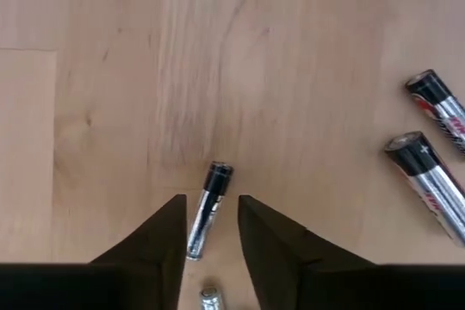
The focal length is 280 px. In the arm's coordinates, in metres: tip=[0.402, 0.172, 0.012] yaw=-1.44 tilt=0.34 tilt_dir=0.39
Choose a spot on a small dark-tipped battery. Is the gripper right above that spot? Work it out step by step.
Small dark-tipped battery: at (207, 211)
Going straight down, the gripper lands at: (218, 203)
Error right in the picture ~ -0.004 m
Error up in the picture ~ -0.002 m
Picture right, in the arm's axes = (cos(yaw), sin(yaw)) = (cos(-1.44), sin(-1.44)) = (0.130, -0.991)
Picture up, in the arm's axes = (-sin(yaw), cos(yaw)) = (0.991, 0.130)
Move = error right * picture right + error up * picture up = -0.004 * (0.130, -0.991) + (-0.002) * (0.991, 0.130) = (-0.003, 0.004) m
New position = tip + move = (0.402, 0.172) + (-0.003, 0.004) = (0.399, 0.176) m
Distance to move = sqrt((-0.003)**2 + 0.004**2) = 0.005 m
Lined up (within 0.02 m)? 0.005 < 0.02, so yes
